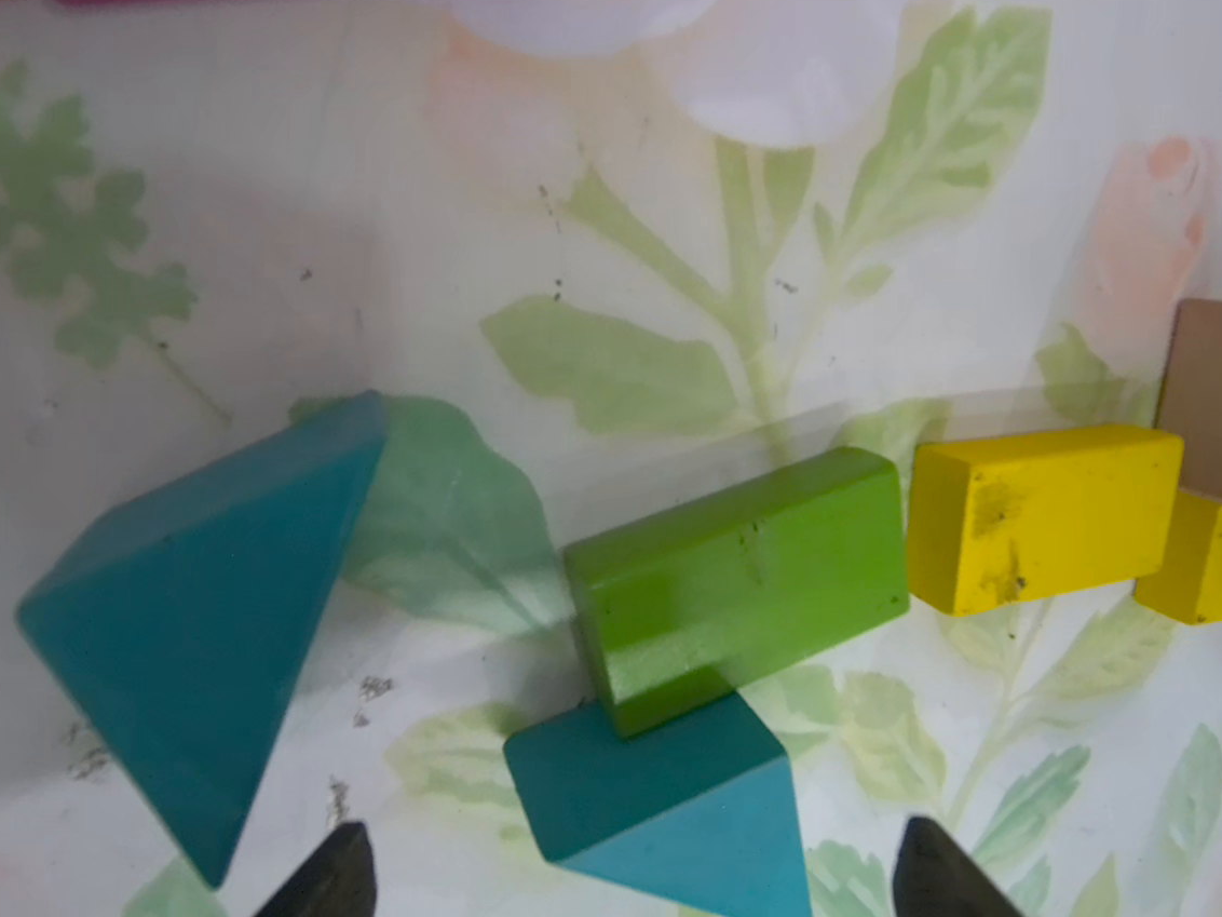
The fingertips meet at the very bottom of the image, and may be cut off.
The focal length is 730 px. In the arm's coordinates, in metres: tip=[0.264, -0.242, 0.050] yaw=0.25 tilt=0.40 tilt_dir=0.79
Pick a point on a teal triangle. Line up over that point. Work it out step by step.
Teal triangle: at (663, 830)
Going straight down, the gripper lands at: (583, 731)
Gap right in the picture ≈ 0.007 m
Gap up in the picture ≈ -0.007 m
Picture right, in the arm's axes = (cos(yaw), sin(yaw)) = (cos(0.25), sin(0.25)) = (0.969, 0.247)
Picture up, in the arm's axes = (-sin(yaw), cos(yaw)) = (-0.247, 0.969)
Move = gap right * picture right + gap up * picture up = 0.007 * (0.969, 0.247) + (-0.007) * (-0.247, 0.969) = (0.009, -0.005) m
New position = tip + move = (0.264, -0.242) + (0.009, -0.005) = (0.273, -0.247) m
Length of the move = sqrt(0.009^2 + (-0.005)^2) = 0.010 m
Already lined up (within 0.02 m)? 0.010 < 0.02, so yes
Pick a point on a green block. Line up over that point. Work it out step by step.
Green block: at (738, 581)
Going straight down, the gripper lands at: (583, 731)
Gap right in the picture ≈ 0.026 m
Gap up in the picture ≈ 0.022 m
Picture right, in the arm's axes = (cos(yaw), sin(yaw)) = (cos(0.25), sin(0.25)) = (0.969, 0.247)
Picture up, in the arm's axes = (-sin(yaw), cos(yaw)) = (-0.247, 0.969)
Move = gap right * picture right + gap up * picture up = 0.026 * (0.969, 0.247) + 0.022 * (-0.247, 0.969) = (0.020, 0.028) m
New position = tip + move = (0.264, -0.242) + (0.020, 0.028) = (0.284, -0.214) m
Length of the move = sqrt(0.020^2 + 0.028^2) = 0.034 m
Already lined up (within 0.02 m)? 0.034 >= 0.02, so no
